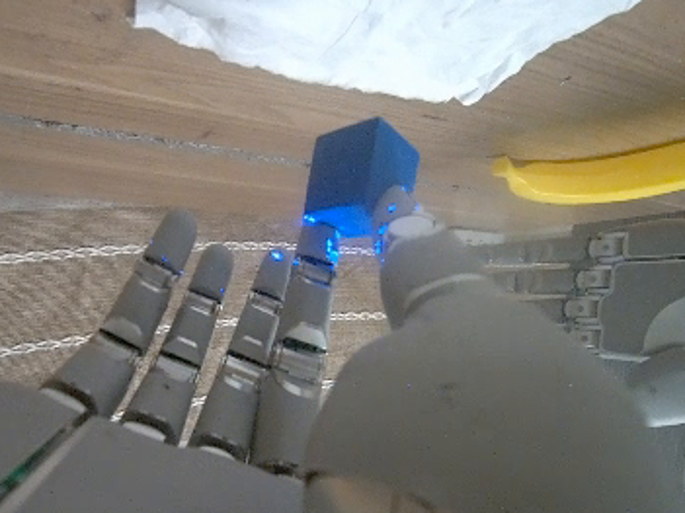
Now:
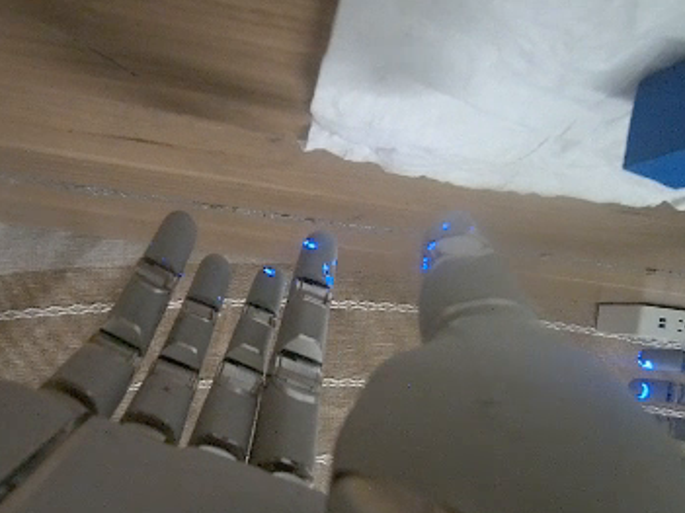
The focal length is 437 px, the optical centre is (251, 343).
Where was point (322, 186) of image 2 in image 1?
[164, 88]
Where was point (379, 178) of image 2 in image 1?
[218, 72]
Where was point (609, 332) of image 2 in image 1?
hidden
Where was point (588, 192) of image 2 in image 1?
[397, 86]
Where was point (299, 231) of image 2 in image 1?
[151, 157]
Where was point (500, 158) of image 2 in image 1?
[322, 40]
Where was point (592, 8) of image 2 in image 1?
out of view
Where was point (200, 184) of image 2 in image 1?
[26, 87]
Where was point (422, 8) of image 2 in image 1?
out of view
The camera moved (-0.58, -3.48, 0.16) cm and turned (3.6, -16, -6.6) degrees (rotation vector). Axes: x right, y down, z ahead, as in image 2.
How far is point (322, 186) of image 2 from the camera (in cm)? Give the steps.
In image 1: (164, 88)
Lens distortion: small, but non-square pixels can throw off triangulation
Estimated depth: about 26.7 cm
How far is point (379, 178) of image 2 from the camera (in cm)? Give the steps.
In image 1: (218, 72)
Lens distortion: small, but non-square pixels can throw off triangulation
Estimated depth: about 24.3 cm
